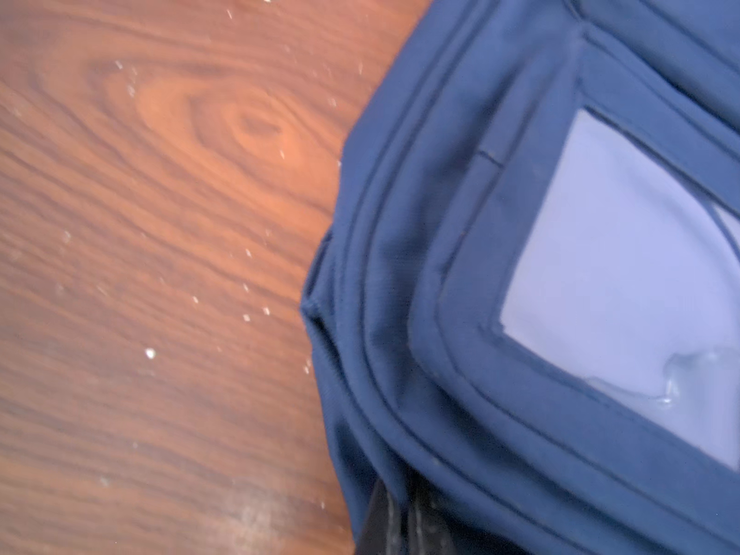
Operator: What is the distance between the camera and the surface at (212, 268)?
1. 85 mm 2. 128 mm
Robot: 2.
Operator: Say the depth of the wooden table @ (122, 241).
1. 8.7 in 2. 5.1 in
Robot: 2.
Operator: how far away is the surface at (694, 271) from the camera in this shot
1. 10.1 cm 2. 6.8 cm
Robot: 1.
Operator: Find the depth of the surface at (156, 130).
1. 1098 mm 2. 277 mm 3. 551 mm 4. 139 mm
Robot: 4.
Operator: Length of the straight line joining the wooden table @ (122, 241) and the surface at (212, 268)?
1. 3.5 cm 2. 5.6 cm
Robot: 1.
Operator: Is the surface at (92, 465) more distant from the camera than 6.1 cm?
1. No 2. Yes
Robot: 2.
